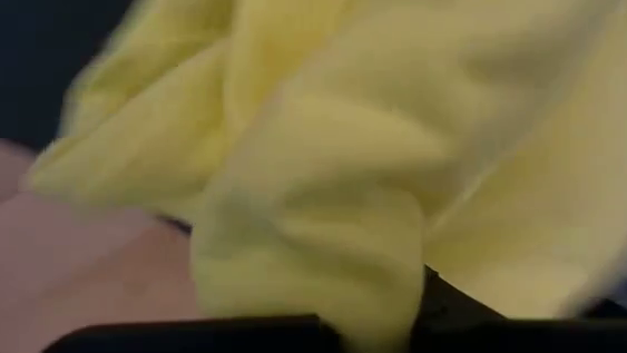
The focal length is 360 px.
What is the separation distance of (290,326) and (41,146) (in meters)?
0.177

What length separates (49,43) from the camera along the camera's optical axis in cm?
14.8

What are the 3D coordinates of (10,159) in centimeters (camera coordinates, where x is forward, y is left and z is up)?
(16.3, 13.5, 0.7)

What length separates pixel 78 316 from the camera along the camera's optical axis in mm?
198

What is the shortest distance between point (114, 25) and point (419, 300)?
0.511 ft

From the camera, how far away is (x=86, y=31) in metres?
0.149

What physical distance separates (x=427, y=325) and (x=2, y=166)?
0.192 metres

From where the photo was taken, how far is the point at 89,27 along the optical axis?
0.486 feet

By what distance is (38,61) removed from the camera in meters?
0.150

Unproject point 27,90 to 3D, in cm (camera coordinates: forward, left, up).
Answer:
(15.3, 12.0, 3.6)

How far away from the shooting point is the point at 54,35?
148 mm

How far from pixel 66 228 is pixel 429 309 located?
18.6 cm

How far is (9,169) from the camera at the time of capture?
16.4 cm

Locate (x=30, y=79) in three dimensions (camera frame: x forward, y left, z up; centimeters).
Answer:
(15.2, 11.7, 4.0)

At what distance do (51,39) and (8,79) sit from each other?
0.025 meters

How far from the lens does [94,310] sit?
7.83 inches

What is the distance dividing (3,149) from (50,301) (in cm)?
8.4

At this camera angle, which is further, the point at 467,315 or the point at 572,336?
the point at 467,315

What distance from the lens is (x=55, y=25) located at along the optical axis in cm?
14.6
